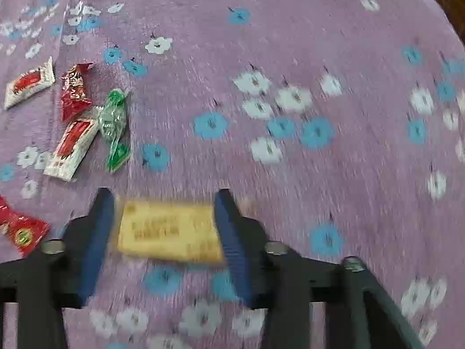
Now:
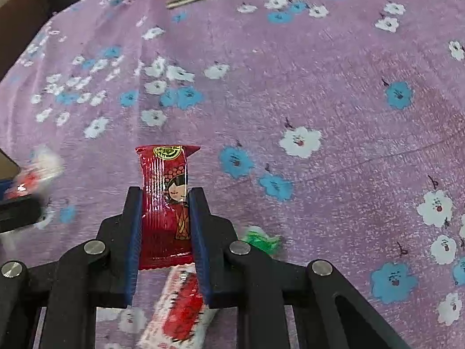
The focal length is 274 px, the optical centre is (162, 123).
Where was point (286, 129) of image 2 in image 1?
[151, 38]
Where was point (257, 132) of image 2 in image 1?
[132, 41]
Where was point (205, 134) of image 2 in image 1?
[98, 43]
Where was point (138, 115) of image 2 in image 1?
[61, 39]
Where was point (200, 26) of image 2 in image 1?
out of view
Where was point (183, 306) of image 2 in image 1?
[71, 138]
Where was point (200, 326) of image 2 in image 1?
[79, 148]
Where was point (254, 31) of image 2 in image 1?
out of view
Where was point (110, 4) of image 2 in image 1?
out of view
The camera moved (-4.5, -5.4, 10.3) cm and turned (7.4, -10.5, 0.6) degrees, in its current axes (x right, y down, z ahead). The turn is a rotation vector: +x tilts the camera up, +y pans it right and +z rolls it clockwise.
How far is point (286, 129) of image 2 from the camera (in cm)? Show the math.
Same point in image 1: (151, 38)
Lens distortion: too large to triangulate
Depth ≈ 16.7 cm
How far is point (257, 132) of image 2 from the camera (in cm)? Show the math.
Same point in image 1: (132, 41)
Lens distortion: too large to triangulate
Depth ≈ 17.5 cm
